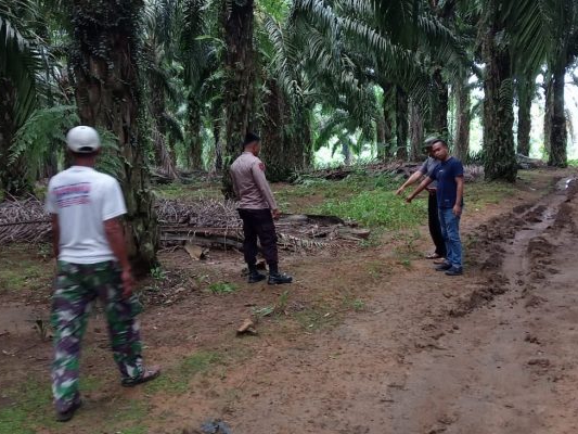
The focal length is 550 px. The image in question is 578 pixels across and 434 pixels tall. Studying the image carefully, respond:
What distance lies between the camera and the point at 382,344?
4.71 metres

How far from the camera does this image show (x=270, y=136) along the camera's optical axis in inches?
645

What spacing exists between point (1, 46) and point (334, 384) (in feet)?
16.9

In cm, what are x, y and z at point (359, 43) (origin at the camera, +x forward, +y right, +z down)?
(1565, 202, -495)

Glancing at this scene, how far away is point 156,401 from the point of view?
373 cm

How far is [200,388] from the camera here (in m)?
3.92

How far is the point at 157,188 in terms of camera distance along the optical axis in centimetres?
1635

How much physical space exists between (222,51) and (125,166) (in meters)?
6.88

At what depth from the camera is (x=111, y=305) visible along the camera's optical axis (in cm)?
370

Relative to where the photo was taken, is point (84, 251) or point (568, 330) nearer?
point (84, 251)

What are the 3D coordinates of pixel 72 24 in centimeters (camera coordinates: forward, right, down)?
(562, -220, -195)

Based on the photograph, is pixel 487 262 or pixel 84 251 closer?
pixel 84 251

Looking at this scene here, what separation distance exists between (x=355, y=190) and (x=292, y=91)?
352 centimetres

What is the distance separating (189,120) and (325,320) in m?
25.7

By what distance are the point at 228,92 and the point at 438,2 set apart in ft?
33.4

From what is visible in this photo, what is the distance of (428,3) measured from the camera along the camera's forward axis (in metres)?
16.9

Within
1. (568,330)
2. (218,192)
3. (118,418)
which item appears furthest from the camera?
(218,192)

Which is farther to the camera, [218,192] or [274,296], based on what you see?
[218,192]

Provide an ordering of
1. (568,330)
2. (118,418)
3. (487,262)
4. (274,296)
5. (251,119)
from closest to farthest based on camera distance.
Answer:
(118,418) < (568,330) < (274,296) < (487,262) < (251,119)

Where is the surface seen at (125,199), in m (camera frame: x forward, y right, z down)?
(5.73, -1.70, -0.19)

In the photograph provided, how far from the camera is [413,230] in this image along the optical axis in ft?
31.1

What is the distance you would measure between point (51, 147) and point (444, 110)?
622 inches

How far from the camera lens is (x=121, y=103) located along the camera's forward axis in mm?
5697
